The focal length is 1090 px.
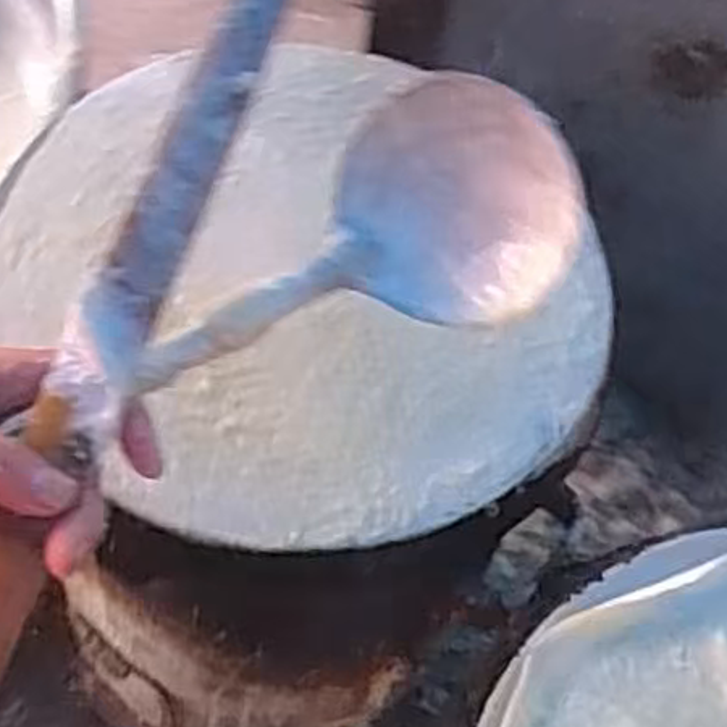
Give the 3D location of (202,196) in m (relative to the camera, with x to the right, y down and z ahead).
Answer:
(-0.059, -0.062, 0.395)

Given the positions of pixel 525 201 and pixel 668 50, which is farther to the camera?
pixel 668 50

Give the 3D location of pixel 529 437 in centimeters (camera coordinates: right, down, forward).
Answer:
(8.9, 3.9, 60.6)

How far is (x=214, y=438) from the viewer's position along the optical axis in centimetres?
58.1

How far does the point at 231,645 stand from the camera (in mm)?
720

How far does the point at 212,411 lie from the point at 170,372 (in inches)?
7.88

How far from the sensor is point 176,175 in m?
0.392

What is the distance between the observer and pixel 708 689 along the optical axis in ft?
1.760

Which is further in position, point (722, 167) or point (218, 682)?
point (722, 167)

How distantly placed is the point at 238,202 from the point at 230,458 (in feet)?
0.592

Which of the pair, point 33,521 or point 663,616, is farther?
point 663,616

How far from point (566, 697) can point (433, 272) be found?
0.225m

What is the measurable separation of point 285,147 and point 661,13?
19.77 inches

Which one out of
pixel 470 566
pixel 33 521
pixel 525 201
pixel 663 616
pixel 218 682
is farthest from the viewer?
pixel 218 682

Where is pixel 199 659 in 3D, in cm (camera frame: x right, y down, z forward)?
(-11.4, 20.4, 76.0)

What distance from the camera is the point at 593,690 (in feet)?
1.755

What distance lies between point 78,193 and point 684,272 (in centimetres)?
81.9

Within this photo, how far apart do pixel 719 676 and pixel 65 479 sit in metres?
0.340

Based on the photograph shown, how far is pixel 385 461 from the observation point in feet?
1.931

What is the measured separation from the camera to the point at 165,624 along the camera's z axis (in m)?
0.723

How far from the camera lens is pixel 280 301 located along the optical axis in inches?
15.90

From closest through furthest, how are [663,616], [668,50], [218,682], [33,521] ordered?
[33,521] < [663,616] < [218,682] < [668,50]

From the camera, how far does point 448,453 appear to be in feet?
1.956
